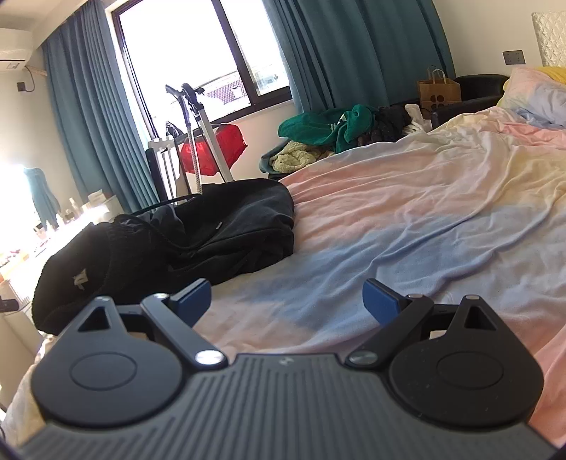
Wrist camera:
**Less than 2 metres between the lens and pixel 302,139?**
Yep

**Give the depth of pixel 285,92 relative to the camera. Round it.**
Approximately 1.7 metres

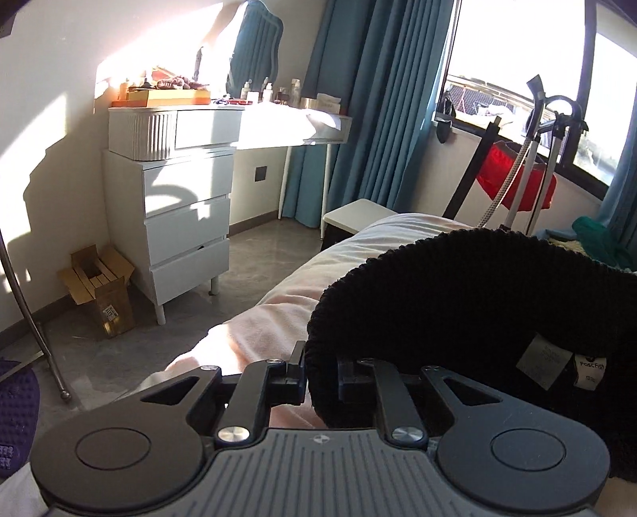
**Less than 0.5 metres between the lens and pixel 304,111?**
Nope

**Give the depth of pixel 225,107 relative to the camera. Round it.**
Approximately 0.8 metres

